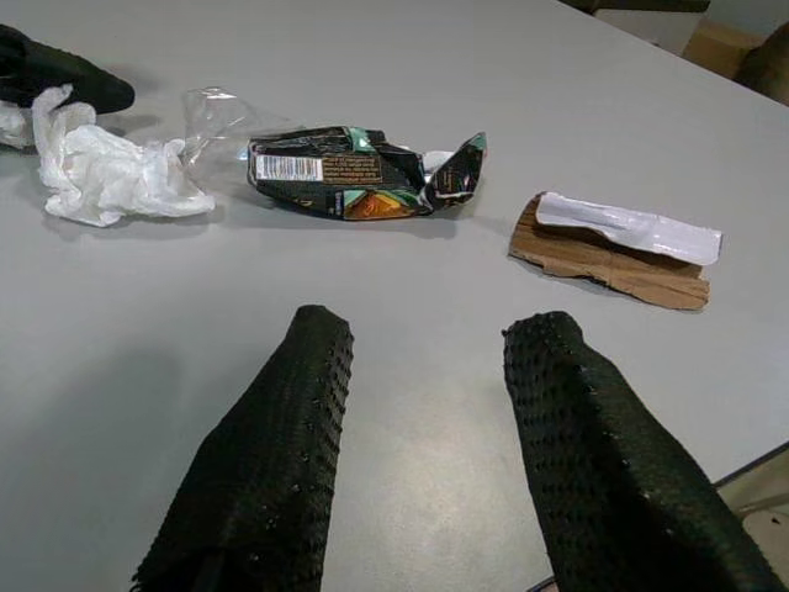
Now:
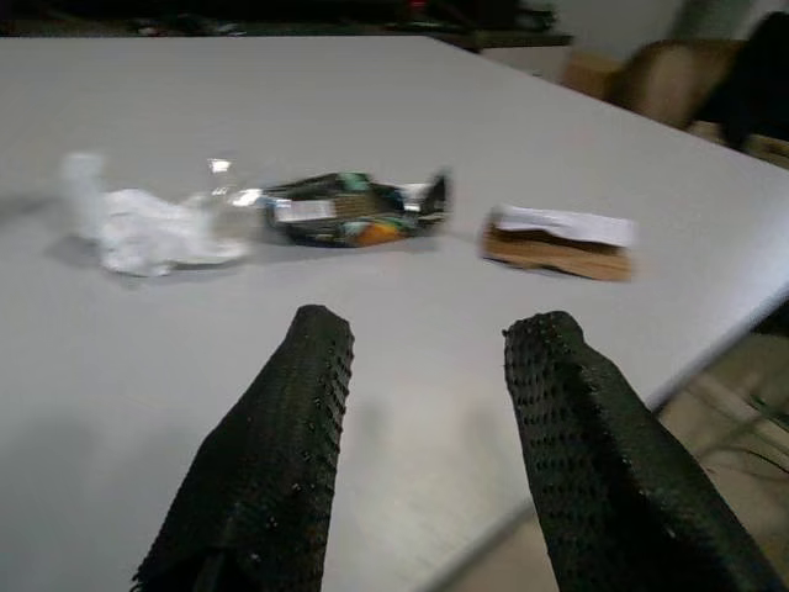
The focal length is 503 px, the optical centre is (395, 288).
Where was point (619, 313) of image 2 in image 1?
[669, 355]
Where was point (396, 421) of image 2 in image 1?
hidden
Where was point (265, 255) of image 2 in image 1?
[239, 217]
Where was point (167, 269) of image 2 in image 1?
[118, 219]
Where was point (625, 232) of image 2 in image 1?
[701, 245]
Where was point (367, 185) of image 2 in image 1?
[376, 146]
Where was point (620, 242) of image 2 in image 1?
[692, 257]
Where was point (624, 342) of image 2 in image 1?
[665, 397]
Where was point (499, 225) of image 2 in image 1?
[537, 216]
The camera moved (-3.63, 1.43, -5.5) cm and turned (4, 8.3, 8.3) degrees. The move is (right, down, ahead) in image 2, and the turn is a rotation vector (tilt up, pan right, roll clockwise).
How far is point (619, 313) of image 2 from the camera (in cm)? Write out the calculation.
Same point in image 1: (669, 355)
Lens distortion: small
Without the rotation = (669, 355) rotated by (-4, -8.3, -8.3) degrees = (592, 352)
Shift in y = 352 - 313 = 39 px
Pixels from centre = 352 - 288 = 64 px
Depth = (focal length × move down - pixels from centre × move ahead) / shift = (503 × 1.43 - 64 × (-5.5)) / 39 = (719.29 - (-352)) / 39 = 1071.29 / 39 = 27.5 cm
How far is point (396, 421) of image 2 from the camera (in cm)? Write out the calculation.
Same point in image 1: hidden, so can't triangulate
Estimated depth ≈ 19.9 cm
